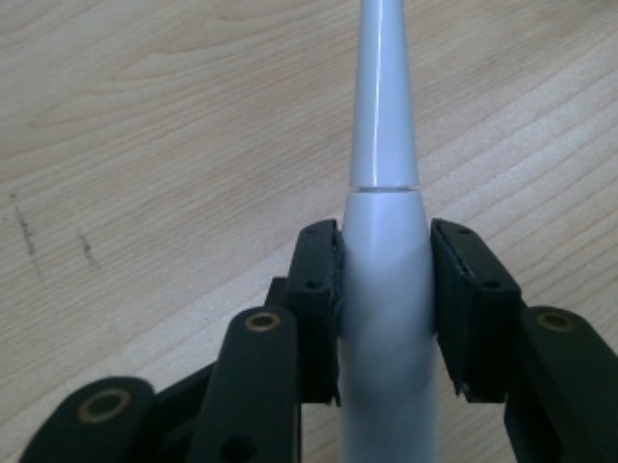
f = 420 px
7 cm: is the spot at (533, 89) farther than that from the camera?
yes
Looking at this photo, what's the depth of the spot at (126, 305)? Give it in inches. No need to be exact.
~7 in
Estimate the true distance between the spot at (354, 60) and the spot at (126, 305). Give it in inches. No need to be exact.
~5 in
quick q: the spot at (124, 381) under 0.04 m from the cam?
no
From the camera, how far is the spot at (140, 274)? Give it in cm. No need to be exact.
~17 cm
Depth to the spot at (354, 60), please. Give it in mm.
~173 mm
